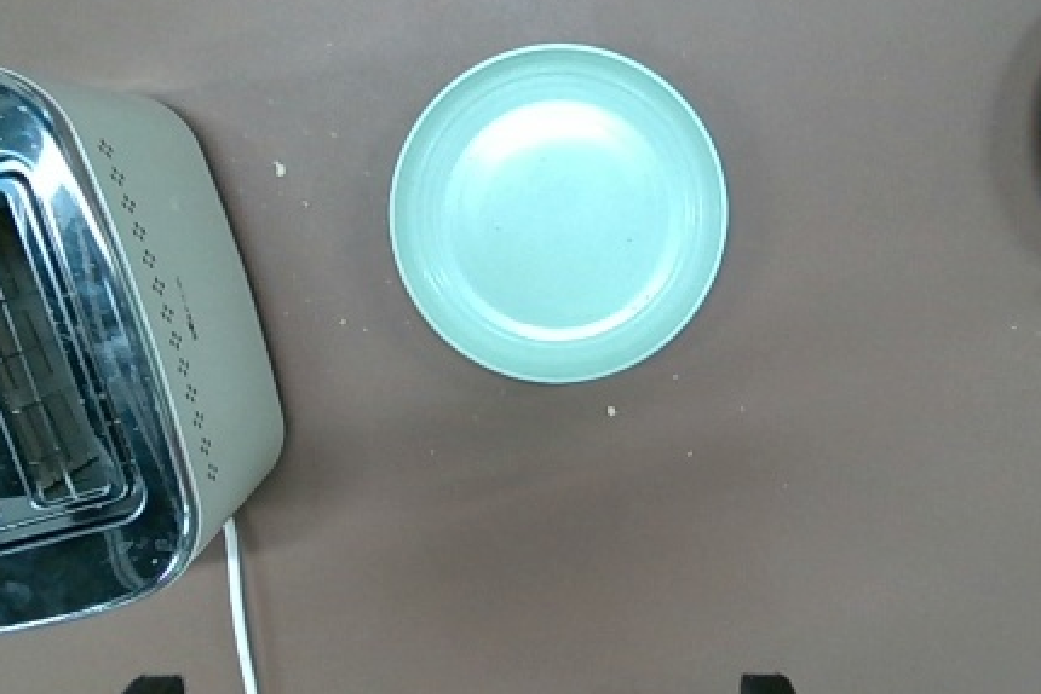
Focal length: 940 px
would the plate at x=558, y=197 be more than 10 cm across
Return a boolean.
true
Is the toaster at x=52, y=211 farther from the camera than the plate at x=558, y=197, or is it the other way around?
plate
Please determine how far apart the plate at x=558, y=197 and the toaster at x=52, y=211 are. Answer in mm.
280
